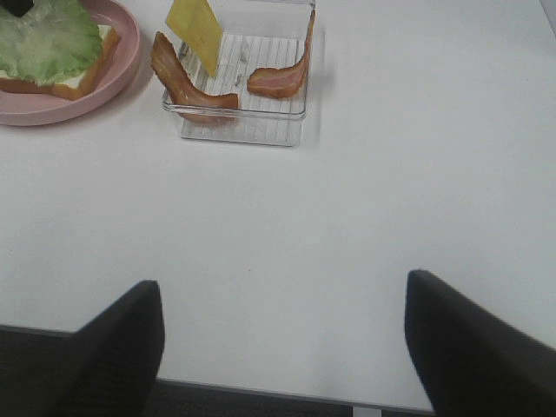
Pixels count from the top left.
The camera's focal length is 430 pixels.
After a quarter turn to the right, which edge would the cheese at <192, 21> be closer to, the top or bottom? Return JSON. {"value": "top"}
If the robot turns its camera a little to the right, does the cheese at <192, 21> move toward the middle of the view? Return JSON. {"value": "no"}
